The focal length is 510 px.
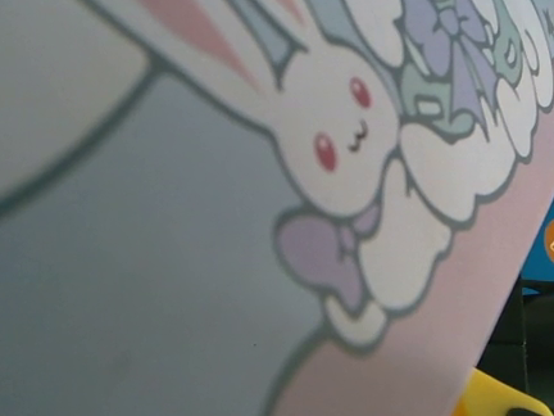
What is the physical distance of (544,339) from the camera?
0.713 ft

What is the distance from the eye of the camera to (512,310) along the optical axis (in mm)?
172

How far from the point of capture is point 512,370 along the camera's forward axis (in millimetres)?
169

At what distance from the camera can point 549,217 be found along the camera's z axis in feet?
1.757
